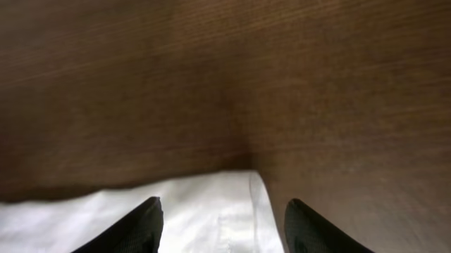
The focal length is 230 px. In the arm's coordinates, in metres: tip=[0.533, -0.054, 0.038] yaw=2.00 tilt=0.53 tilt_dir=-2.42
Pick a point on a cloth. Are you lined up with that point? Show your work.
Cloth: pixel (218, 211)
Spot straight below the gripper: (235, 189)
Offset right in the picture: about -0.010 m
Offset up in the picture: about -0.013 m
Picture right, in the arm's axes = (cos(yaw), sin(yaw)) = (cos(2.00), sin(2.00)) = (-0.416, 0.909)
Picture up, in the arm's axes = (-sin(yaw), cos(yaw)) = (-0.909, -0.416)
Move = offset right * picture right + offset up * picture up = -0.010 * (-0.416, 0.909) + (-0.013) * (-0.909, -0.416) = (0.016, -0.004) m
Target = tip + move = (0.533, -0.054) + (0.016, -0.004) = (0.549, -0.058) m
Length of the move = sqrt(0.016^2 + (-0.004)^2) = 0.016 m
Lined up (within 0.02 m)? 0.016 < 0.02, so yes
